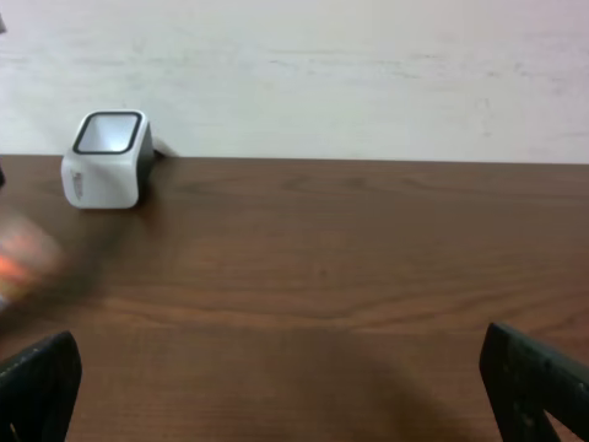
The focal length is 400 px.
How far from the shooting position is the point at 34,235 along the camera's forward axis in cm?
41.7

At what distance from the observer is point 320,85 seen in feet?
1.814

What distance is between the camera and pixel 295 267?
0.386 metres

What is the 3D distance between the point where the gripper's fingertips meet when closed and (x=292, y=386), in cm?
19.5

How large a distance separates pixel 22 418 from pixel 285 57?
20.81 inches

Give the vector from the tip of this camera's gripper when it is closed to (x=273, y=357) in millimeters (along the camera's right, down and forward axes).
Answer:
(-11, 66, 198)

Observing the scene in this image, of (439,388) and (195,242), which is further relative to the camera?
(195,242)

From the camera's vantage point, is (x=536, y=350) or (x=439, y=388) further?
(x=439, y=388)

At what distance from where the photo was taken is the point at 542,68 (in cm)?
54.5

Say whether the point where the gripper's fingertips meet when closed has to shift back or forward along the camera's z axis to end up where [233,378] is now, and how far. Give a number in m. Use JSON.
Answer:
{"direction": "forward", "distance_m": 0.181}

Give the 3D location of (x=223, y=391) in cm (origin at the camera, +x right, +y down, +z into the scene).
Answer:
(-4.8, 11.5, 26.8)

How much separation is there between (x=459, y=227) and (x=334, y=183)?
0.552ft

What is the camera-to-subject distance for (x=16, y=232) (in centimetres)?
42.0

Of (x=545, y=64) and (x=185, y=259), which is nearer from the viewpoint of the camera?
(x=185, y=259)

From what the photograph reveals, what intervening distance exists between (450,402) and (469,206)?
11.35 inches

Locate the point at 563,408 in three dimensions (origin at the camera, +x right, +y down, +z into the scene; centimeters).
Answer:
(4.8, 3.3, 7.2)

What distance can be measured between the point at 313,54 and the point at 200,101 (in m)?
0.170

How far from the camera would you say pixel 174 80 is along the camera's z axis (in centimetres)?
54.7

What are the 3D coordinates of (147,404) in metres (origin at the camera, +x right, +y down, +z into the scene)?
(-0.097, 0.121, 0.256)

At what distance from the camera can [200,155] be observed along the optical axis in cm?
60.6

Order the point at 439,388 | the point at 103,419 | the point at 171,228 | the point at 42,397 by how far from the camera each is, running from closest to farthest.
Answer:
1. the point at 42,397
2. the point at 103,419
3. the point at 439,388
4. the point at 171,228

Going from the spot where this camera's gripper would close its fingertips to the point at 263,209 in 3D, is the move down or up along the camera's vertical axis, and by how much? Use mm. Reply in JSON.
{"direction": "up", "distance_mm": 48}

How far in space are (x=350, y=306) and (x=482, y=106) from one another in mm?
393

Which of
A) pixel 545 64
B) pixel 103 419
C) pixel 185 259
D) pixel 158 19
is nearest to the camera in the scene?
pixel 103 419

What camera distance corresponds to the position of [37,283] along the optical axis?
352mm

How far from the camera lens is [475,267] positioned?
0.395 metres

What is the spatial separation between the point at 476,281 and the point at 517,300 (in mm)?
35
